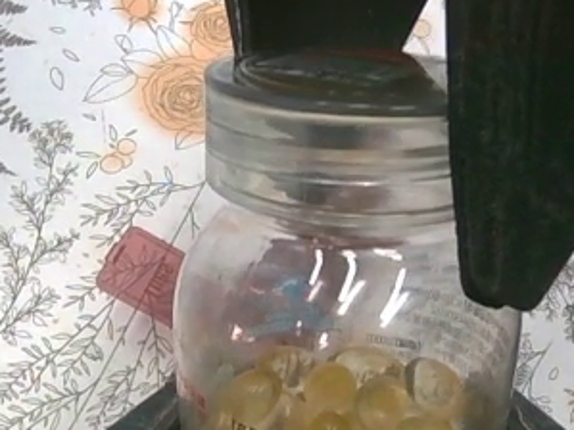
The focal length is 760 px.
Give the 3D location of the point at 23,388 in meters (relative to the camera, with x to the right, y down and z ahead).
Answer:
(-0.098, 0.066, 0.285)

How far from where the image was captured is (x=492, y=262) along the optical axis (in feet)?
0.264

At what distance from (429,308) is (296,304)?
16mm

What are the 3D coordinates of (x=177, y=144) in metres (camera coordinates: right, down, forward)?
(-0.047, -0.030, 0.339)

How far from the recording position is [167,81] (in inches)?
13.91

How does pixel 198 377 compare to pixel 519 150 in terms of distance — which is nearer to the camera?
pixel 519 150

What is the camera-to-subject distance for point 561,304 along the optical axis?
0.320 metres

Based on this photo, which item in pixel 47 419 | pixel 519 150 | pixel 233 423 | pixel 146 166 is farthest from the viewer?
pixel 146 166

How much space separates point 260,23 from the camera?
10.7 cm

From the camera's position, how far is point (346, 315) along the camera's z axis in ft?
0.292

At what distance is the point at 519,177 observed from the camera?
7.6 cm

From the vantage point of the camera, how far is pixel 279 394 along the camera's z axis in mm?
91

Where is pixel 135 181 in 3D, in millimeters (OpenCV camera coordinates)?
(-63, -13, 329)

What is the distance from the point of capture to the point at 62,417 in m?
0.281

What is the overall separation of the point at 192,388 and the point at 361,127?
4.3 cm

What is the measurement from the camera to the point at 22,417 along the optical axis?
0.280m

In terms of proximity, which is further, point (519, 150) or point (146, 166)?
point (146, 166)

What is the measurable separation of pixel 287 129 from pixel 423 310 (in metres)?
0.027

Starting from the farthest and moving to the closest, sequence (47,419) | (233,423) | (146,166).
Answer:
(146,166) > (47,419) > (233,423)

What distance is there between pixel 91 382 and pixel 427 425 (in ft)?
0.720

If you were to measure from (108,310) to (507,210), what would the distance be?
246 millimetres

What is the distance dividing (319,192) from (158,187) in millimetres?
250

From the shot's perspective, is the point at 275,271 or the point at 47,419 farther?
the point at 47,419
